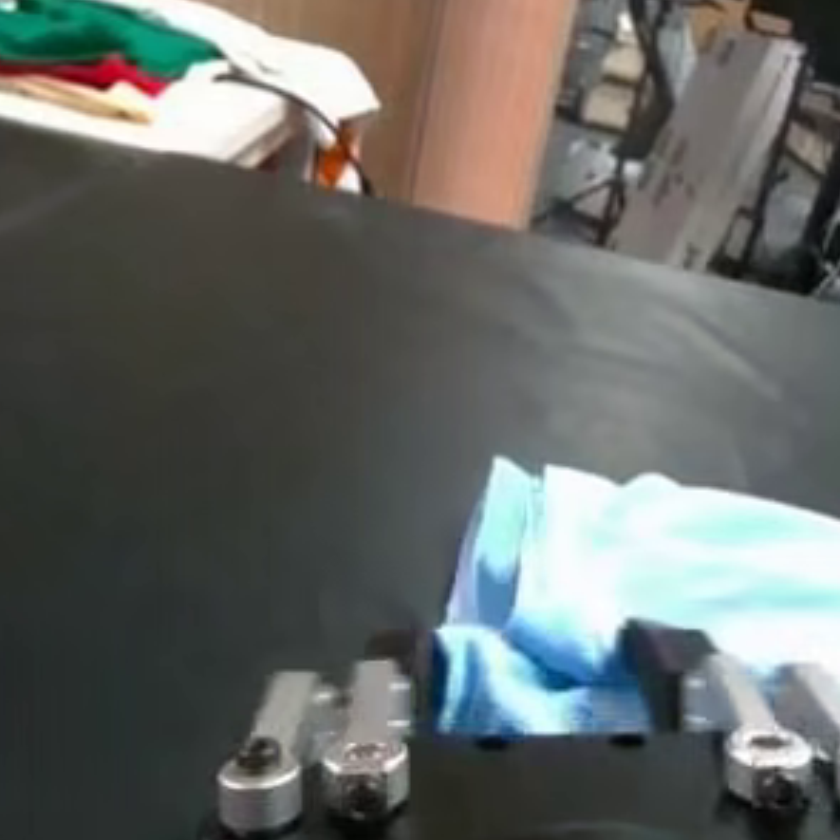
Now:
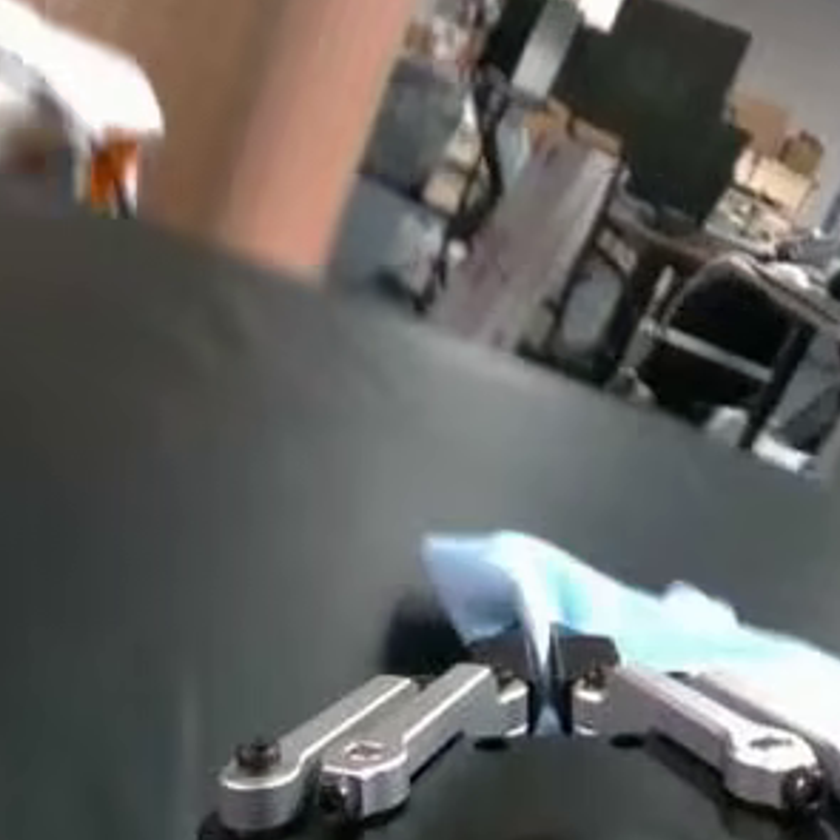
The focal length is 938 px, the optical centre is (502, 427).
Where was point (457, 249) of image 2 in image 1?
[633, 167]
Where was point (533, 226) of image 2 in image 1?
[716, 131]
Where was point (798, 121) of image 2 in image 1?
out of view
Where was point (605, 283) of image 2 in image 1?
[802, 180]
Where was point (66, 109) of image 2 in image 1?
[313, 111]
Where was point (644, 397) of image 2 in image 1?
out of view
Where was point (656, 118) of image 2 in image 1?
out of view
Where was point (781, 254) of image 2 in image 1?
out of view
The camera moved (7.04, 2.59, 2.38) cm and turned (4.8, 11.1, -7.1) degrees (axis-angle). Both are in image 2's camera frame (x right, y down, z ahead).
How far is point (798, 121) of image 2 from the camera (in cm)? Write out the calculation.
In image 1: out of view, so can't triangulate
Depth by eye ≈ 643.4 cm
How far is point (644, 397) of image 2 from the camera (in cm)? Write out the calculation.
In image 1: out of view, so can't triangulate
Depth by eye ≈ 391.2 cm
